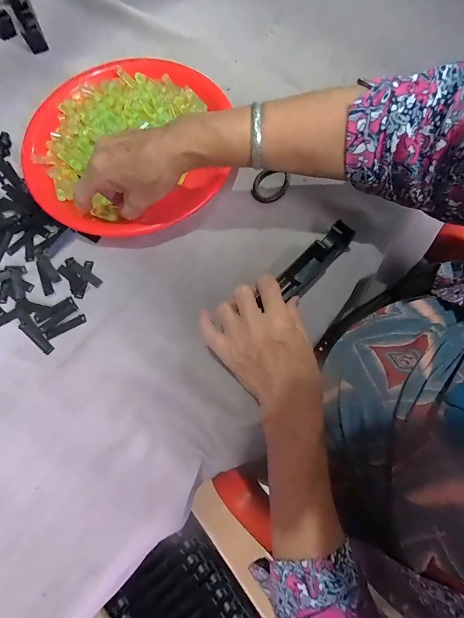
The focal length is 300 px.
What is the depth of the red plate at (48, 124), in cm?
37.9
